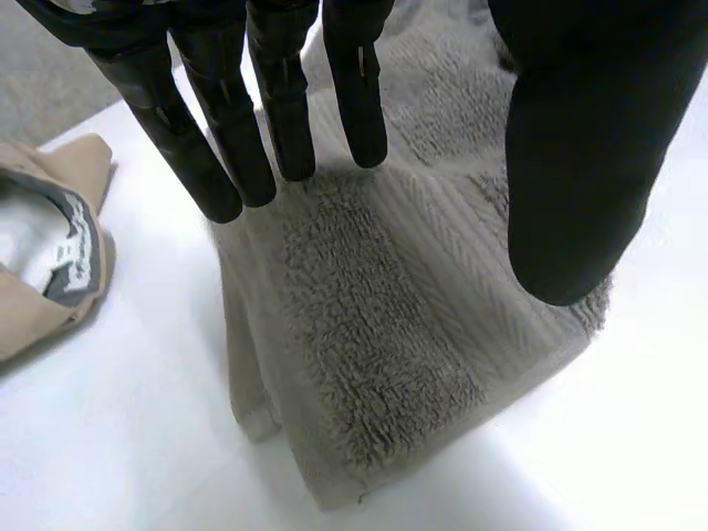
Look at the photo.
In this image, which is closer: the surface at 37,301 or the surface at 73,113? surface at 37,301
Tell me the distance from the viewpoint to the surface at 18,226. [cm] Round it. 28
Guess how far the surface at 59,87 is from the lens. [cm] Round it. 51
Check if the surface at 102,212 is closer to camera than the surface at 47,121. Yes.
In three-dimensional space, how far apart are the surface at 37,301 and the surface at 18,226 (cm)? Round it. 9
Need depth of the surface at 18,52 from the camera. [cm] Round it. 47
